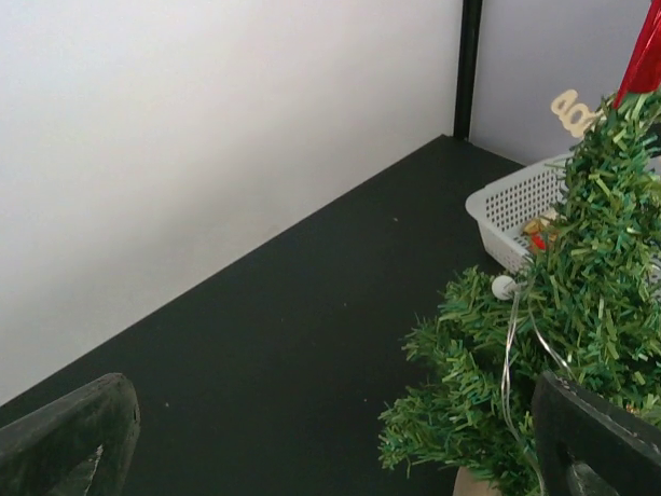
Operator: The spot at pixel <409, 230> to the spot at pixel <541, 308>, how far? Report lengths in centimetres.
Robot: 58.5 cm
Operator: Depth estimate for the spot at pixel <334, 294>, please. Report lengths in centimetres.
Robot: 72.3 cm
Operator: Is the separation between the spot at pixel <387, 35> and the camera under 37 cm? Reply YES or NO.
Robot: NO
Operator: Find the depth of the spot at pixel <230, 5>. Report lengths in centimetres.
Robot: 58.6 cm
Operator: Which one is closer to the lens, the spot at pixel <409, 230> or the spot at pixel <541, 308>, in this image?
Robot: the spot at pixel <541, 308>
